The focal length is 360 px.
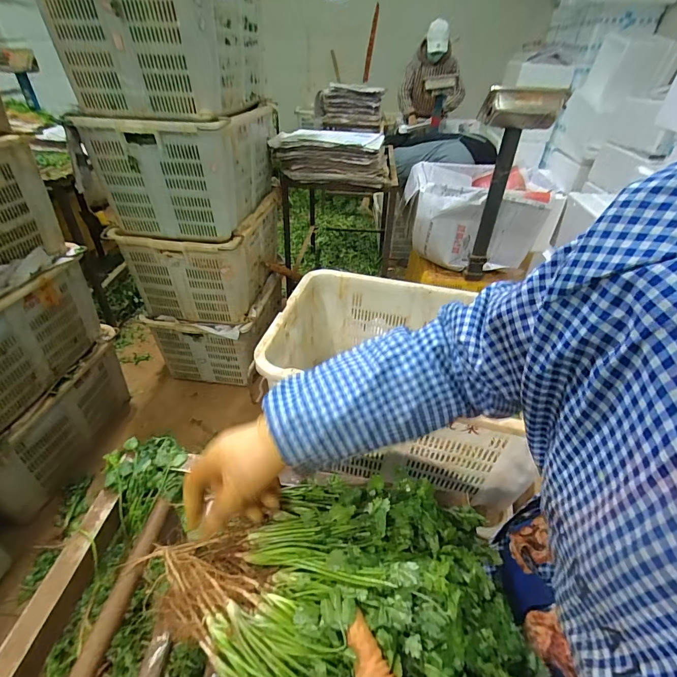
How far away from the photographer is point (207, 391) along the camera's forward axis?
65.49 inches

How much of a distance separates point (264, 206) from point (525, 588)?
1.412 m

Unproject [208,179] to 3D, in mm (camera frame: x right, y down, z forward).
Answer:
(-401, -490, 1122)

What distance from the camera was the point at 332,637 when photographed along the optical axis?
310mm

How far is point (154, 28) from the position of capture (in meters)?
0.898

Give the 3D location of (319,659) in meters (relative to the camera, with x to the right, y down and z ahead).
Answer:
(-0.016, 0.263, 0.298)

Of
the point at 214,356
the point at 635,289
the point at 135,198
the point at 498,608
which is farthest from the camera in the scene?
the point at 214,356

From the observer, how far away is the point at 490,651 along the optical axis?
30.5 centimetres

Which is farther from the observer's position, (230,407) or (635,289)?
(230,407)

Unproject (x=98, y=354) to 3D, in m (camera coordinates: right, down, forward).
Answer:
(-0.894, 0.058, 1.357)

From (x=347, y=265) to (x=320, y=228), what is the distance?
0.353 m

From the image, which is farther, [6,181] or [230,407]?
[230,407]

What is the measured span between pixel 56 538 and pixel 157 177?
45.94 inches

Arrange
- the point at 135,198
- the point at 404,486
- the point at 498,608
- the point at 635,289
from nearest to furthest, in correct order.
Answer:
the point at 635,289
the point at 498,608
the point at 404,486
the point at 135,198

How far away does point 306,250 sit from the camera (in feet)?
8.582

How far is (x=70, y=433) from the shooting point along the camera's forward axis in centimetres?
126.5

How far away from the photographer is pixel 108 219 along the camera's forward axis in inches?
95.17

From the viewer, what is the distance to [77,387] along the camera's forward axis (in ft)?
4.129

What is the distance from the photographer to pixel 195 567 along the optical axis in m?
0.358

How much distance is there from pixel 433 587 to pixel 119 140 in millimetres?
1289

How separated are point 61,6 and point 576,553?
4.487 ft

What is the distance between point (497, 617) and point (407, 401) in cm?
21.0
